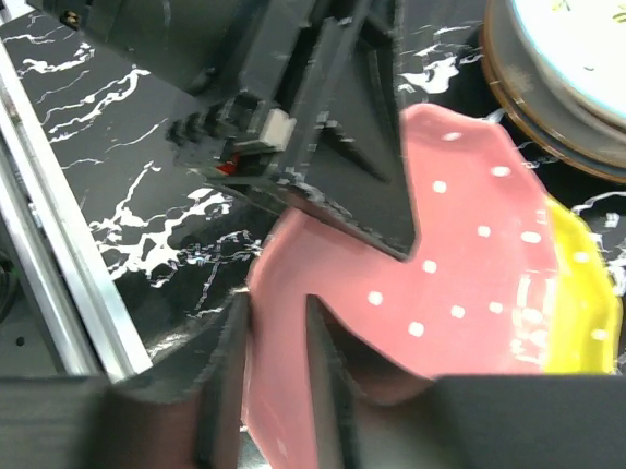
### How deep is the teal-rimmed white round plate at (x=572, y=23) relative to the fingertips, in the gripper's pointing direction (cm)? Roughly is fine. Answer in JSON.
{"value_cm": 19}

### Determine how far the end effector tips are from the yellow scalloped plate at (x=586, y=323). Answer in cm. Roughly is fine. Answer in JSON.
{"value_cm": 23}

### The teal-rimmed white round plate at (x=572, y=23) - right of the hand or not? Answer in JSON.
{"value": true}

